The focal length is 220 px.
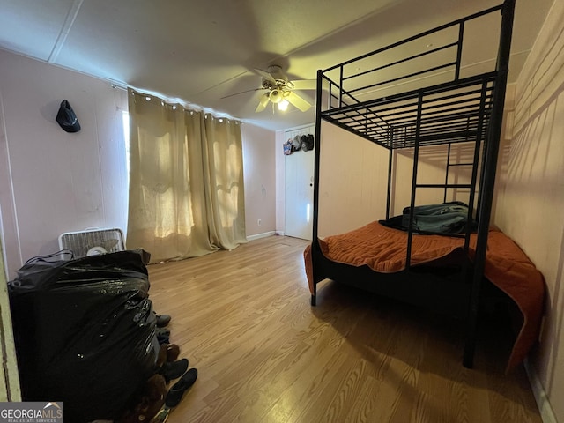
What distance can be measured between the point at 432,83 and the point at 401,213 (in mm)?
1566

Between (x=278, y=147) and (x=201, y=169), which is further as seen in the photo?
(x=278, y=147)

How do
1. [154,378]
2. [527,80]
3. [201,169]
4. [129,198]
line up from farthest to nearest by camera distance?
[201,169] → [129,198] → [527,80] → [154,378]

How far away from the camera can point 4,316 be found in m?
0.54

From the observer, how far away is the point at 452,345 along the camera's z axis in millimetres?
1398

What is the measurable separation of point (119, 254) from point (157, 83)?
6.91ft

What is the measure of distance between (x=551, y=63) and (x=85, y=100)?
383 centimetres

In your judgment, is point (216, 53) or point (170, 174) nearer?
point (216, 53)

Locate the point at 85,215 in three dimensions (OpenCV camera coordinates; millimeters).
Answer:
(-2147, 43, 2410)

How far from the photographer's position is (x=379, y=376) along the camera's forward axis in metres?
1.18

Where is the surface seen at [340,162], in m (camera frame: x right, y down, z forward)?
(0.97, -0.81, 3.65)

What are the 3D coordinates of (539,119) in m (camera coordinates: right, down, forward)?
(1.68, -0.60, 1.44)

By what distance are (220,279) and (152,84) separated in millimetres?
2303

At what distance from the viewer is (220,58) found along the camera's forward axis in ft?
6.39

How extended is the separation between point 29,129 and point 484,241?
361 cm

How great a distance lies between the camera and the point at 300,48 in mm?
1793

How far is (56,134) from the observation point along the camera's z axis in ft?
7.22

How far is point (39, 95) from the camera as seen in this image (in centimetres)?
209

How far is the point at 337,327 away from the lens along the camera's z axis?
1.59 meters

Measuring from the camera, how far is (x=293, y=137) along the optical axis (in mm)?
4281

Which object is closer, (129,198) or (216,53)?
(216,53)

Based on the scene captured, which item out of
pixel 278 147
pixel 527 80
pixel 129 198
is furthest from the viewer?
pixel 278 147

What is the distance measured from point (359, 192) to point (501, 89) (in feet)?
8.05
